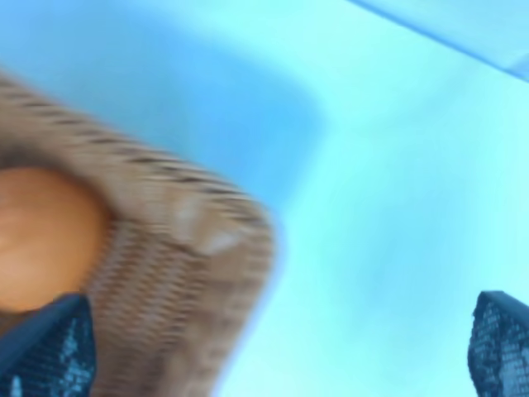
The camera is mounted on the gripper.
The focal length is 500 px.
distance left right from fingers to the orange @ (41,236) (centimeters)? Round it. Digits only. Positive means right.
-11
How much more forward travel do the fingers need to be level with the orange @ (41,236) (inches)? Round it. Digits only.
5
